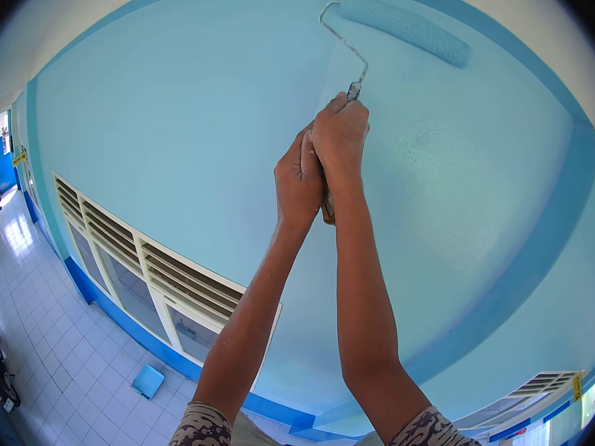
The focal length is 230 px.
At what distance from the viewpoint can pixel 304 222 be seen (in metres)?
0.281

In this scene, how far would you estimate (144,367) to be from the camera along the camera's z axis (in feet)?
5.699

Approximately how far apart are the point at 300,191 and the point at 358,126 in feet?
0.346

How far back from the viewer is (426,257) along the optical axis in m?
0.442

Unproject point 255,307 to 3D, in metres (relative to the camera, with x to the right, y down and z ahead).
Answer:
(-0.051, 0.102, 0.260)

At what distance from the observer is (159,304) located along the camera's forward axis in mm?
1084

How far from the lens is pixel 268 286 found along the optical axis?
26.7cm

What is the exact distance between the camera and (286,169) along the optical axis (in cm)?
27.6

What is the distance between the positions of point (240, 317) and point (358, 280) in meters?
0.150

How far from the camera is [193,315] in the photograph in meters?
0.937

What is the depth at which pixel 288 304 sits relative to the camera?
0.693 meters

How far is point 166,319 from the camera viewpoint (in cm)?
113.9

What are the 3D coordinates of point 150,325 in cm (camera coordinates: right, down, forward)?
(-125.7, 86.7, 150.9)

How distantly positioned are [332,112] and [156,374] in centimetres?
274.3

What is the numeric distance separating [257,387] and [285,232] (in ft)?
4.842

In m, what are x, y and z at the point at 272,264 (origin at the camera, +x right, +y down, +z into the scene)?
(-0.030, 0.050, 0.270)

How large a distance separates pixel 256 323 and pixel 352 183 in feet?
0.654
